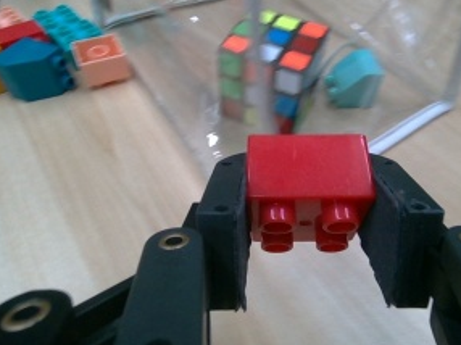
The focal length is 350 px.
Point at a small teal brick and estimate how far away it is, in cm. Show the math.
Pixel: (29, 65)
Edge pixels: (5, 85), (61, 57)
Size in pixels = sqrt((61 - 5)^2 + (85 - 57)^2) = 63 px
True size ≈ 4.1 cm
Depth = focal length * true size / size in pixels = 350 * 4.1 / 63 = 22.8 cm
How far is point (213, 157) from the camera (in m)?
0.229
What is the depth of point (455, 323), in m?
0.064
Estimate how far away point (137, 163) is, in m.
0.221
